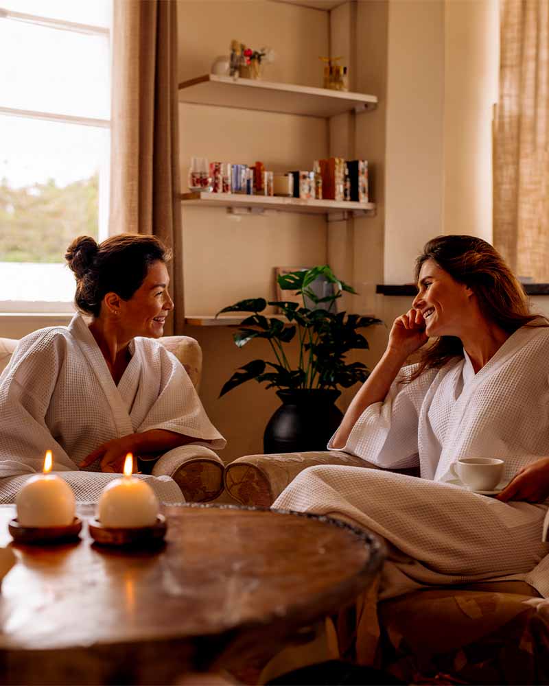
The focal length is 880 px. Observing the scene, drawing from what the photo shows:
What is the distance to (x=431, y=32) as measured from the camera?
14.3 feet

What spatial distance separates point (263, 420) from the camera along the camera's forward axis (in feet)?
14.4

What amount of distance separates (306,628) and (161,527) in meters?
0.35

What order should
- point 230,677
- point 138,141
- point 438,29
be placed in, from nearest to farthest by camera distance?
point 230,677 → point 138,141 → point 438,29

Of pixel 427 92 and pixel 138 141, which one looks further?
pixel 427 92

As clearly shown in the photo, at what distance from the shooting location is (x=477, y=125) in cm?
475

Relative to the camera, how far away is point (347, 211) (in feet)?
14.7

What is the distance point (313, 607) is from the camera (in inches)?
41.2

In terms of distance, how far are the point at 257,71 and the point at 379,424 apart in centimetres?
219

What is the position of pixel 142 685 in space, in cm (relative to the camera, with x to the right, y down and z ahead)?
(-15, 38, 99)

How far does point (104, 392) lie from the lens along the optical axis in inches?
103

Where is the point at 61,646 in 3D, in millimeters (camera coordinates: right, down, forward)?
(-225, 321, 935)

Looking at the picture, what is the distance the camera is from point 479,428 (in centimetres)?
215

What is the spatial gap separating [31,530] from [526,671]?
947 mm

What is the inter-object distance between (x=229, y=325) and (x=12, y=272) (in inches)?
39.2

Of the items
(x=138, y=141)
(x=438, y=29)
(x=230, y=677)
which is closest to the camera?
(x=230, y=677)

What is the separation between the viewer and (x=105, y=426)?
102 inches

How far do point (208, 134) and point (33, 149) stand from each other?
2.72 ft

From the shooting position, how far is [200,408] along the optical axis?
2781 mm

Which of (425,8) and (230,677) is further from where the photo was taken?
(425,8)

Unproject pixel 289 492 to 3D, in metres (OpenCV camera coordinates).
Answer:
(0.03, 0.32, 1.87)

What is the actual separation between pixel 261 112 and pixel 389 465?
2454mm
